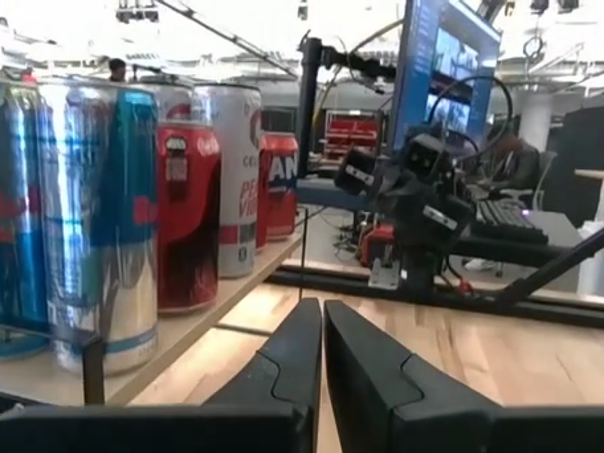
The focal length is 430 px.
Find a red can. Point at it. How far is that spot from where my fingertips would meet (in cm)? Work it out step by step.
Where the fingertips would meet: pixel (323, 317), depth ≈ 11.0 cm
Red can: pixel (190, 150), depth ≈ 25.6 cm
Ahead = object depth − fingertip depth = 25.6 − 11.0 = 14.6 cm
Right of the fingertips ≈ -6.6 cm
Down from the fingertips ≈ -7.4 cm
Distance = √(ahead² + right² + down²) = √(14.6² + (-6.6)² + (-7.4)²) = 17.6 cm
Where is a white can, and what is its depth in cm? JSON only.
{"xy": [228, 103], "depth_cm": 32.4}
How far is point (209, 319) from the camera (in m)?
0.290
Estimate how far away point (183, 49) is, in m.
5.143
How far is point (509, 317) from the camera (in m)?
0.696
